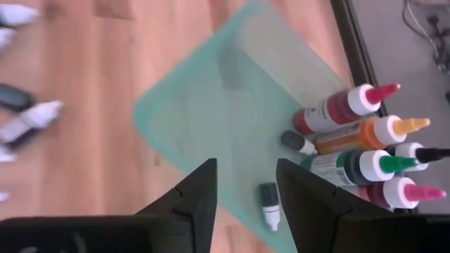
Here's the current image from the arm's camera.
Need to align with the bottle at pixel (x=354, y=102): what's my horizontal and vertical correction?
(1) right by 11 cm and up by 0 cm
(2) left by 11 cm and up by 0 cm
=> 1
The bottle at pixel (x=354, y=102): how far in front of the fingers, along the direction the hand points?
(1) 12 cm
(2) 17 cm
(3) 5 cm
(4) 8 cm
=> 1
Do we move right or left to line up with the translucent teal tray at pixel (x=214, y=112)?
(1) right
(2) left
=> 2
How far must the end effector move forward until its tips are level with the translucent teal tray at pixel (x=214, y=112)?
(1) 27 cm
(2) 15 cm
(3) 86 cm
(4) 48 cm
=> 2
